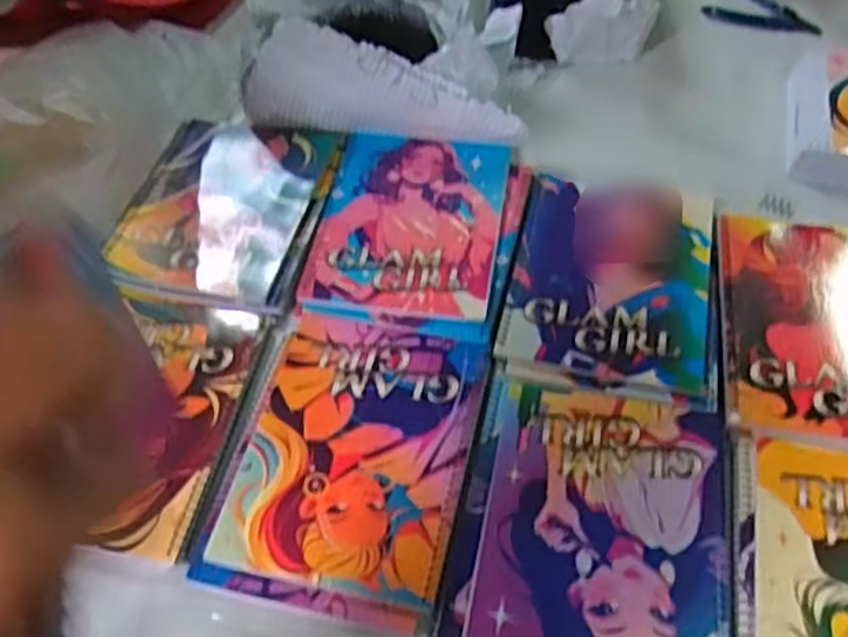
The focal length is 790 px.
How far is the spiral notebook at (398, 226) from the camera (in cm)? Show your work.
Edges: (323, 211), (514, 250)
Actual span ≈ 16.1 cm
Apparent span = √((514 - 323)² + (250 - 211)²) = 195 px
Distance from the camera = focal length × actual span / apparent span = 790 × 16.1 / 195 = 65.2 cm
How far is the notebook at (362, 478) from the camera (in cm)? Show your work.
Edges: (375, 325), (315, 586)
Actual span ≈ 18.1 cm
Apparent span = √((375 - 315)² + (586 - 325)²) = 268 px
Distance from the camera = focal length × actual span / apparent span = 790 × 18.1 / 268 = 53.4 cm
